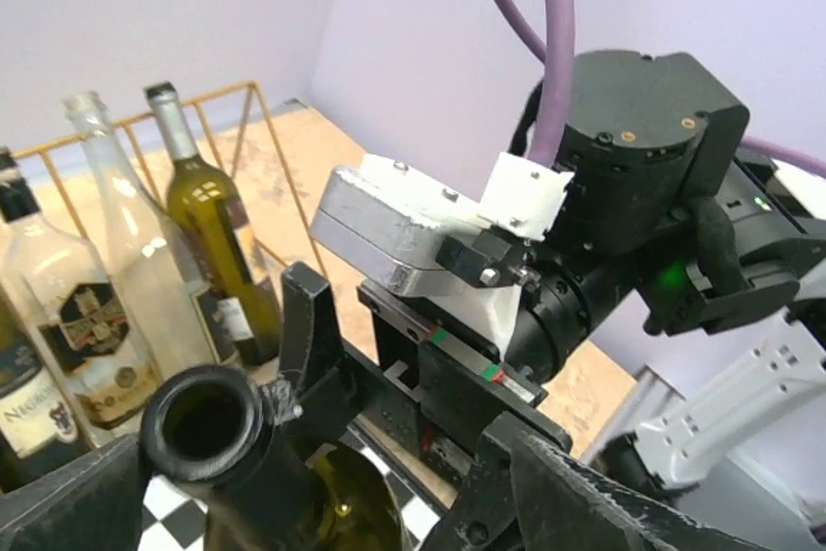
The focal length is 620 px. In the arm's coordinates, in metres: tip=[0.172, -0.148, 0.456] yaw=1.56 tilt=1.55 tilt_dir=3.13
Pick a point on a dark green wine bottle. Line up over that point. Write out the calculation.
Dark green wine bottle: pixel (305, 545)
Spot straight below the gripper: (297, 506)
Offset right in the picture ≈ 0.009 m
Offset up in the picture ≈ 0.000 m
Picture right, in the arm's axes = (cos(yaw), sin(yaw)) = (cos(1.56), sin(1.56)) = (0.011, 1.000)
Picture up, in the arm's axes = (-sin(yaw), cos(yaw)) = (-1.000, 0.011)
Move = offset right × picture right + offset up × picture up = 0.009 × (0.011, 1.000) + 0.000 × (-1.000, 0.011) = (0.000, 0.009) m
Goal = tip + move = (0.172, -0.148) + (0.000, 0.009) = (0.172, -0.139) m
Length of the move = √(0.000² + 0.009²) = 0.009 m
Lined up to begin with (within 0.02 m)? 0.009 < 0.02, so yes
